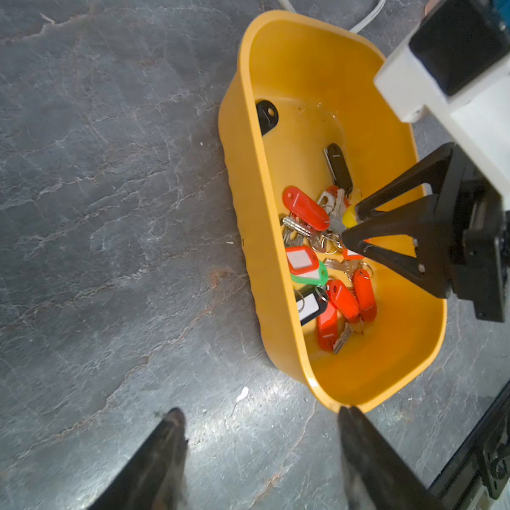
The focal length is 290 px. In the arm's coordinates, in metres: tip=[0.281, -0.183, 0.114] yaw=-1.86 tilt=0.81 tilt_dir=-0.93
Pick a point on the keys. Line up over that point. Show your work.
Keys: pixel (321, 264)
Going straight down, the gripper lands at: (174, 363)
Error right in the image ≈ 0.123 m
Error up in the image ≈ 0.068 m
Image right, in the arm's axes = (cos(yaw), sin(yaw)) = (cos(-1.86), sin(-1.86)) = (-0.285, -0.958)
Image up, in the arm's axes = (-sin(yaw), cos(yaw)) = (0.958, -0.285)
Move = error right × image right + error up × image up = 0.123 × (-0.285, -0.958) + 0.068 × (0.958, -0.285) = (0.030, -0.137) m
Target = tip + move = (0.281, -0.183) + (0.030, -0.137) = (0.311, -0.320) m
Distance to move = √(0.030² + (-0.137)²) = 0.140 m
Already lined up (within 0.02 m)? 0.140 ≥ 0.02, so no
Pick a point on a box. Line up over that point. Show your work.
Box: pixel (365, 66)
Going straight down, the gripper lands at: (174, 363)
Error right in the image ≈ 0.129 m
Error up in the image ≈ 0.217 m
Image right, in the arm's axes = (cos(yaw), sin(yaw)) = (cos(-1.86), sin(-1.86)) = (-0.285, -0.958)
Image up, in the arm's axes = (-sin(yaw), cos(yaw)) = (0.958, -0.285)
Move = error right × image right + error up × image up = 0.129 × (-0.285, -0.958) + 0.217 × (0.958, -0.285) = (0.171, -0.185) m
Target = tip + move = (0.281, -0.183) + (0.171, -0.185) = (0.452, -0.368) m
Distance to move = √(0.171² + (-0.185)²) = 0.252 m
Already lined up (within 0.02 m)? 0.252 ≥ 0.02, so no
